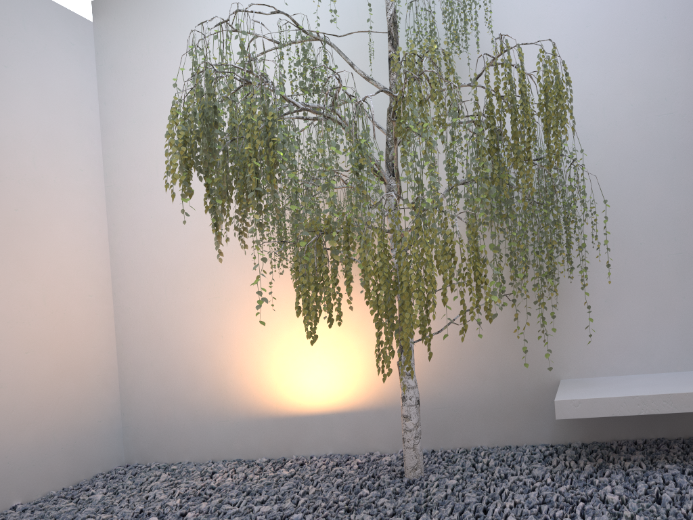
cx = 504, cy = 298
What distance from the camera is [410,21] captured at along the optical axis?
3.79 meters

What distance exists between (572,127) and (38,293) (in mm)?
3469

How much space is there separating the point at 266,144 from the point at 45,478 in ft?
9.30

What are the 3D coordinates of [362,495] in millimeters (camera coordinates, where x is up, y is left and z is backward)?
(-1039, 743, -3006)

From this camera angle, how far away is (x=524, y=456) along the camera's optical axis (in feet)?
11.3

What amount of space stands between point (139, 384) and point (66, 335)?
58cm

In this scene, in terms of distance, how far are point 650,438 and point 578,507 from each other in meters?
1.20

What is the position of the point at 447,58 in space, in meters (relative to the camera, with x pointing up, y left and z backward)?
(1.09, 0.29, -2.58)

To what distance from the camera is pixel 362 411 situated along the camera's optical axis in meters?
3.88

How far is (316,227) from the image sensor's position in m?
2.46

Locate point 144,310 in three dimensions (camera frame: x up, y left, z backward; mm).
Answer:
(-86, 2610, -4102)

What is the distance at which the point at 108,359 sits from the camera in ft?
13.3

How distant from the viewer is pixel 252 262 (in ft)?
13.0

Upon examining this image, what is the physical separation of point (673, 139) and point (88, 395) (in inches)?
166

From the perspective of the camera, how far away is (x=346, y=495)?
3029mm

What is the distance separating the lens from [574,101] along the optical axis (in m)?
3.64

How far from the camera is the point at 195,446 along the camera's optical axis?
406cm

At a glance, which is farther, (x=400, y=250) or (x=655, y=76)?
(x=655, y=76)

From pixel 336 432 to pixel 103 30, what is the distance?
3.39 meters

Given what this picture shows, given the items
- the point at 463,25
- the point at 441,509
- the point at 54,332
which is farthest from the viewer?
the point at 54,332

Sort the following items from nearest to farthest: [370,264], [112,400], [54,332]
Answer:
[370,264] < [54,332] < [112,400]

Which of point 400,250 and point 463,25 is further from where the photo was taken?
point 463,25

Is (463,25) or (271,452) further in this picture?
(271,452)
